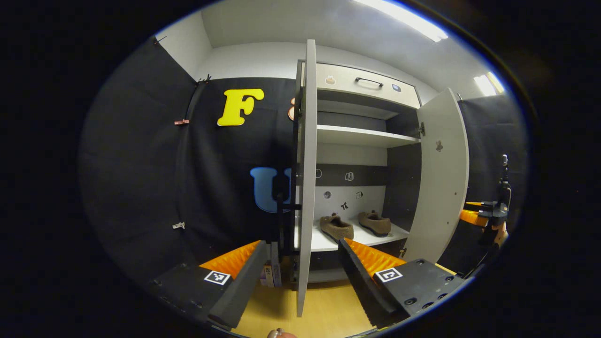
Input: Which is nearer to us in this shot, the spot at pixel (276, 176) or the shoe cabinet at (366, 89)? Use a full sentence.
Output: Weighing the spot at pixel (276, 176) against the shoe cabinet at (366, 89) for camera distance, the nearer is the shoe cabinet at (366, 89).
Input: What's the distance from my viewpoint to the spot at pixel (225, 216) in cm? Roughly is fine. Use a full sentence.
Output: By my estimate, the spot at pixel (225, 216) is 90 centimetres from the camera.
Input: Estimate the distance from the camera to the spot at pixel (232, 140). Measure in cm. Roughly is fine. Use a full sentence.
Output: Looking through the camera, the spot at pixel (232, 140) is about 91 centimetres away.
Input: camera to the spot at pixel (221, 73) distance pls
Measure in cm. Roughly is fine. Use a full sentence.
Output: The camera sees the spot at pixel (221, 73) at a depth of 88 centimetres.
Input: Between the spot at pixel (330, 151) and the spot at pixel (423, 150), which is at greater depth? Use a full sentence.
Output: Of the two, the spot at pixel (330, 151) and the spot at pixel (423, 150), the farther is the spot at pixel (330, 151).
